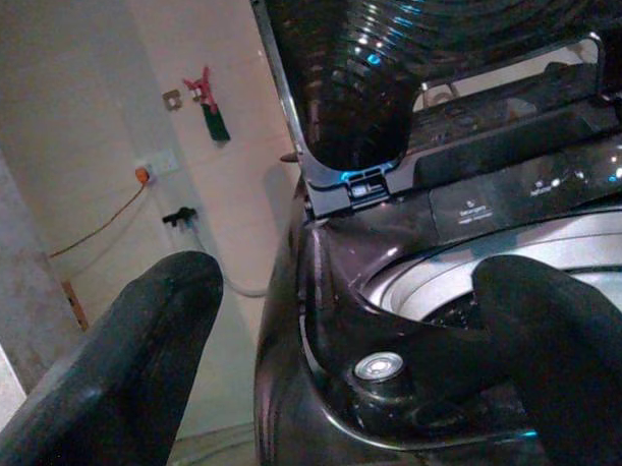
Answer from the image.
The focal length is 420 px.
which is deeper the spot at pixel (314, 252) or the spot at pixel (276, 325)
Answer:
The spot at pixel (314, 252).
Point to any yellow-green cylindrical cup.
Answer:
Not in view.
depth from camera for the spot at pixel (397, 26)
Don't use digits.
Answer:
Forty-six centimetres.
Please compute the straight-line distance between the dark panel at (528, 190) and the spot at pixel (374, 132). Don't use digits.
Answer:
Twenty-two centimetres.
